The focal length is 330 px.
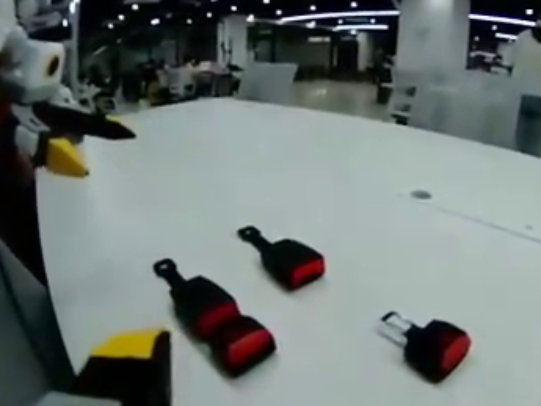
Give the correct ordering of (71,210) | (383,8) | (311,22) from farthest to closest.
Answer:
(311,22) → (383,8) → (71,210)

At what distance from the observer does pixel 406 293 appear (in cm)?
33.6

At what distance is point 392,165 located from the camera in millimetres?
738

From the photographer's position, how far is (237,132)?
3.606ft

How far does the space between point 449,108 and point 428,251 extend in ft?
3.363

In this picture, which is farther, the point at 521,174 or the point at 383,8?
the point at 383,8

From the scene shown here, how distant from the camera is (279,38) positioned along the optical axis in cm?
617.4

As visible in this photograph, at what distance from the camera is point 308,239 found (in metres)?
0.460

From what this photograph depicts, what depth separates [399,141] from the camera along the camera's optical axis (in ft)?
3.074

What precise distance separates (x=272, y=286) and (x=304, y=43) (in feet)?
21.665

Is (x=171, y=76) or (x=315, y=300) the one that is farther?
(x=171, y=76)

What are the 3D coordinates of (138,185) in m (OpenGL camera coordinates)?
(-0.289, 0.035, -0.679)

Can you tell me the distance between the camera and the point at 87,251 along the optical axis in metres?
0.448

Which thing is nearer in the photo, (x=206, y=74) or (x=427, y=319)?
(x=427, y=319)

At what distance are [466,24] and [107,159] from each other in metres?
6.133

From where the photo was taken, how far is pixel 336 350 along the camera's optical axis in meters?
0.278

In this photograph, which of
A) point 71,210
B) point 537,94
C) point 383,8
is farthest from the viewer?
point 383,8

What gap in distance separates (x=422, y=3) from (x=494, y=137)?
16.752 feet

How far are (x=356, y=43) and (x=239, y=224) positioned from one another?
625.9cm

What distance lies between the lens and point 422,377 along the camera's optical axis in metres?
0.234

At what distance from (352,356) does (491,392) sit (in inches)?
5.16

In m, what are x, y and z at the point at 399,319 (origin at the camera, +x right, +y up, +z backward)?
(0.122, -0.117, -0.294)

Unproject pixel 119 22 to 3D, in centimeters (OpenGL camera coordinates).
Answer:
(-315.2, 338.0, -529.8)
